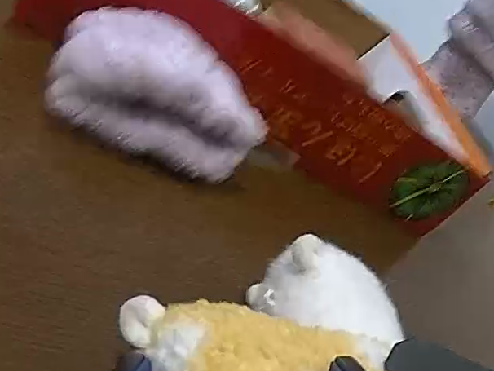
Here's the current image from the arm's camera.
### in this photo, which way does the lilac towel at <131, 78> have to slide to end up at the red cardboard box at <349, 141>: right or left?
right

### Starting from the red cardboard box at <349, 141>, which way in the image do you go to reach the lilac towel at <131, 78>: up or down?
up

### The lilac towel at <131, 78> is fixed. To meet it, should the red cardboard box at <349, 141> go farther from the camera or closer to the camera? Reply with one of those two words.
closer

